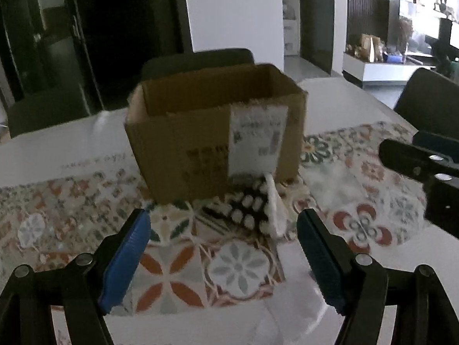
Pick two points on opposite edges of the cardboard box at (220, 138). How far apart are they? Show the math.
Physical size ≈ 20.6 cm
Opposite edges: (208, 68), (230, 190)
Size in pixels = √((230 - 208)² + (190 - 68)²) = 124 px
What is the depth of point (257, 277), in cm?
25.7
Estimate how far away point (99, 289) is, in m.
0.062
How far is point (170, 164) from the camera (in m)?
0.316
